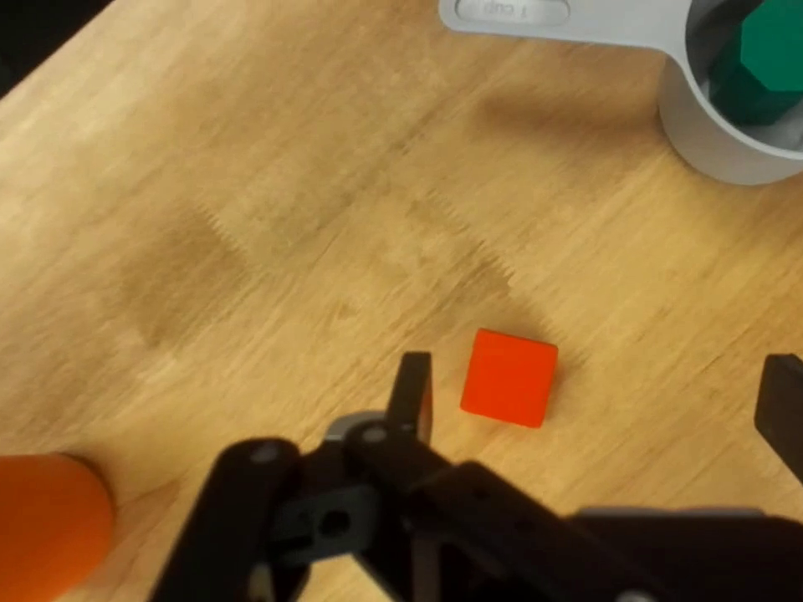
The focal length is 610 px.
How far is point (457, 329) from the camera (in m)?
0.267
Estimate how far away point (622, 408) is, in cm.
26.1
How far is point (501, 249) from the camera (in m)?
0.269
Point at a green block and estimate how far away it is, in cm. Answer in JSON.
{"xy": [776, 61], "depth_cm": 23.1}
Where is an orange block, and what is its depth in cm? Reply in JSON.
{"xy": [513, 360], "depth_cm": 23.6}
